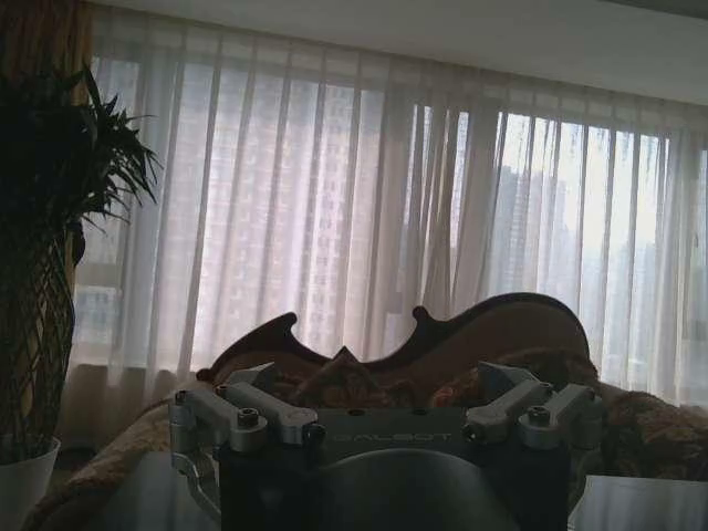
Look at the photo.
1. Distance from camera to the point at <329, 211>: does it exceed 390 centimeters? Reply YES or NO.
NO.
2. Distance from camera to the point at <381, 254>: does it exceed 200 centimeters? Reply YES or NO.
YES.
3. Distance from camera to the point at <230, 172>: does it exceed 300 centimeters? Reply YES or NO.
NO.
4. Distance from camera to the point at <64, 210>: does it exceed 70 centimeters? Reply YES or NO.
YES.
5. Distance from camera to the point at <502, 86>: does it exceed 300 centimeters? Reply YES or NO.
NO.
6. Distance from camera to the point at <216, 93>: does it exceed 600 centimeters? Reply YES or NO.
NO.
